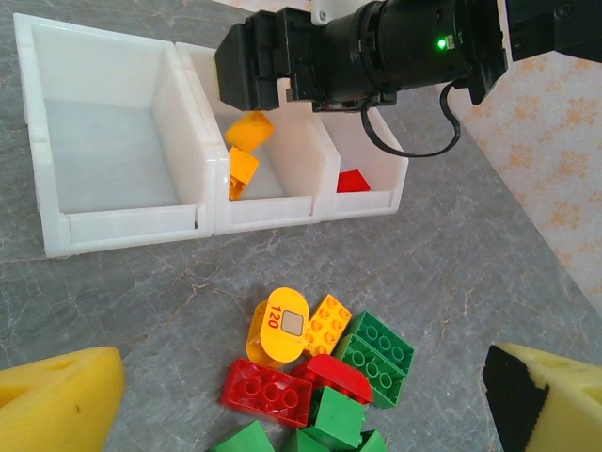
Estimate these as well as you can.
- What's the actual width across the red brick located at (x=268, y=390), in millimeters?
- 33 mm
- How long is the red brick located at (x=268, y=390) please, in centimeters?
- 6.6 cm
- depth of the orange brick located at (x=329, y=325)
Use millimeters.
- 344 mm
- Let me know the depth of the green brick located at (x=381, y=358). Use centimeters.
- 33.4 cm
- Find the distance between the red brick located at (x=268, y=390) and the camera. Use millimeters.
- 278 mm
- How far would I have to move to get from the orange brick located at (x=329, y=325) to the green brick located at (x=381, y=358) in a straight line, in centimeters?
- 5.5 cm
